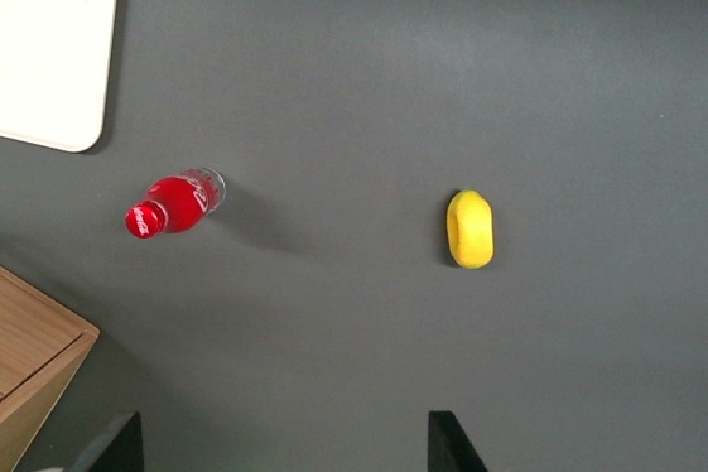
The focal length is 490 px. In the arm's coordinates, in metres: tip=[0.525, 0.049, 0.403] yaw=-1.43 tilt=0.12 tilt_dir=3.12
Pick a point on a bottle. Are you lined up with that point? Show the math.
Bottle: at (179, 200)
Spot straight below the gripper: (309, 213)
Offset right in the picture ≈ -0.107 m
Offset up in the picture ≈ 0.034 m
Picture right, in the arm's axes = (cos(yaw), sin(yaw)) = (cos(-1.43), sin(-1.43)) = (0.140, -0.990)
Picture up, in the arm's axes = (-sin(yaw), cos(yaw)) = (0.990, 0.140)
Move = offset right · picture right + offset up · picture up = -0.107 · (0.140, -0.990) + 0.034 · (0.990, 0.140) = (0.019, 0.111) m
Target = tip + move = (0.525, 0.049) + (0.019, 0.111) = (0.544, 0.160) m
Length of the move = √(0.019² + 0.111²) = 0.113 m
Lined up (within 0.02 m)? 0.113 ≥ 0.02, so no
